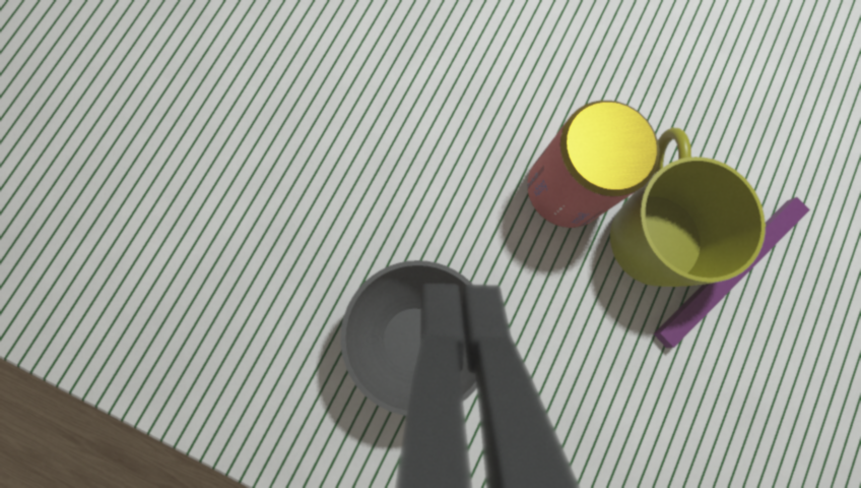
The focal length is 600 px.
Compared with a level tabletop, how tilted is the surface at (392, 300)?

53 deg

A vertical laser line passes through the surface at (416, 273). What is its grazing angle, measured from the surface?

22 deg

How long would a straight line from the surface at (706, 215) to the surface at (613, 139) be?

149 mm

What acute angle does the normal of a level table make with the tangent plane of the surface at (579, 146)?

90 deg

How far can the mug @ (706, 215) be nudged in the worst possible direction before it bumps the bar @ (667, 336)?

13 mm

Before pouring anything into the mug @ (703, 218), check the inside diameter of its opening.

92 mm

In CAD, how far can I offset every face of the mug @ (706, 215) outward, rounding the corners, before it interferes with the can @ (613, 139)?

5 mm

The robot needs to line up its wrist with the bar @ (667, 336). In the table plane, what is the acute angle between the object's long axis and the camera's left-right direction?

42 deg

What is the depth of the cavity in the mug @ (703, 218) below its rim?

79 mm

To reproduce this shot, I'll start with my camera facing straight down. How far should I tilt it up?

12 deg

